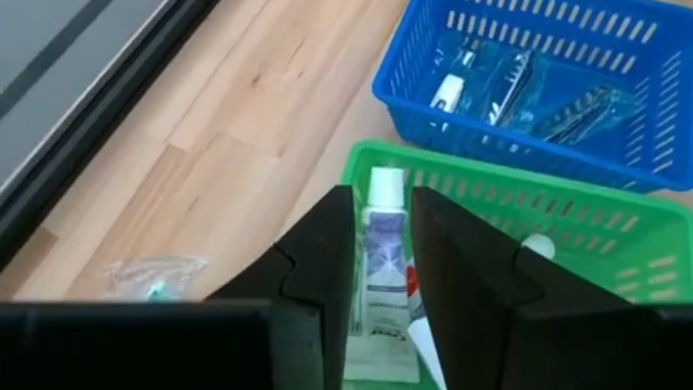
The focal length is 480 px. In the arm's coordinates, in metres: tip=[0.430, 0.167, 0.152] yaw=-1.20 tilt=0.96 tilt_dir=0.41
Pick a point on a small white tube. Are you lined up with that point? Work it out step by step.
Small white tube: pixel (384, 258)
Where the gripper would land if lowered vertically: (383, 338)
Offset right in the picture ≈ 0.002 m
Offset up in the picture ≈ 0.029 m
Picture right, in the arm's axes = (cos(yaw), sin(yaw)) = (cos(-1.20), sin(-1.20)) = (0.362, -0.932)
Picture up, in the arm's axes = (-sin(yaw), cos(yaw)) = (0.932, 0.362)
Move = offset right · picture right + offset up · picture up = 0.002 · (0.362, -0.932) + 0.029 · (0.932, 0.362) = (0.028, 0.009) m
Goal = tip + move = (0.430, 0.167) + (0.028, 0.009) = (0.458, 0.176) m
Distance to move = √(0.028² + 0.009²) = 0.029 m
Lined up (within 0.02 m)? 0.029 ≥ 0.02, so no
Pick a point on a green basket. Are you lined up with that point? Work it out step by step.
Green basket: pixel (665, 227)
Where the gripper would land if lowered vertically: (383, 338)
Offset right in the picture ≈ 0.126 m
Offset up in the picture ≈ 0.037 m
Picture right, in the arm's axes = (cos(yaw), sin(yaw)) = (cos(-1.20), sin(-1.20)) = (0.362, -0.932)
Picture up, in the arm's axes = (-sin(yaw), cos(yaw)) = (0.932, 0.362)
Move = offset right · picture right + offset up · picture up = 0.126 · (0.362, -0.932) + 0.037 · (0.932, 0.362) = (0.080, -0.104) m
Goal = tip + move = (0.430, 0.167) + (0.080, -0.104) = (0.510, 0.063) m
Distance to move = √(0.080² + (-0.104)²) = 0.131 m
Lined up (within 0.02 m)? 0.131 ≥ 0.02, so no
